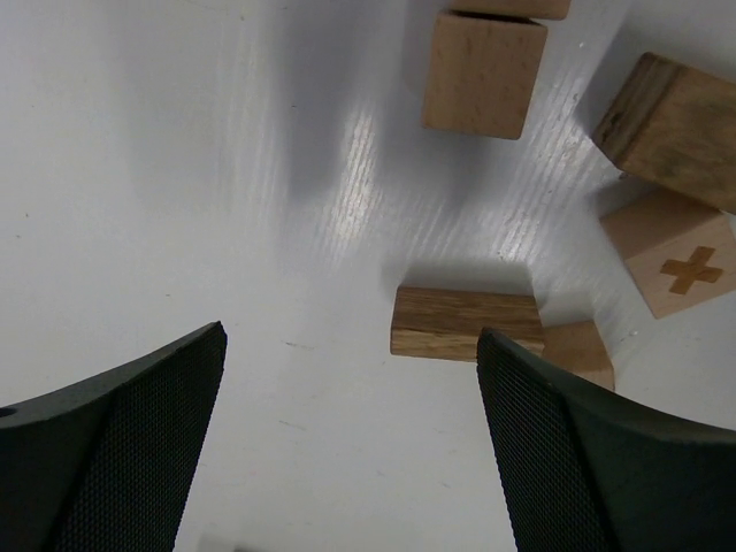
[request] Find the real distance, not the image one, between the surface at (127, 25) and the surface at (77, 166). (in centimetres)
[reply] 6.6 centimetres
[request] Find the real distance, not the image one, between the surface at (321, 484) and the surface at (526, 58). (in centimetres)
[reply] 28.0 centimetres
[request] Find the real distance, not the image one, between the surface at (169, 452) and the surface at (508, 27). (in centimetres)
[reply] 13.6 centimetres
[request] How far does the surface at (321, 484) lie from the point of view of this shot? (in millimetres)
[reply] 303 millimetres
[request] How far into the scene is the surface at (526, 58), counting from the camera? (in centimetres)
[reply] 11.8 centimetres
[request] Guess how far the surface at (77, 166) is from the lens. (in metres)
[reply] 0.191 metres
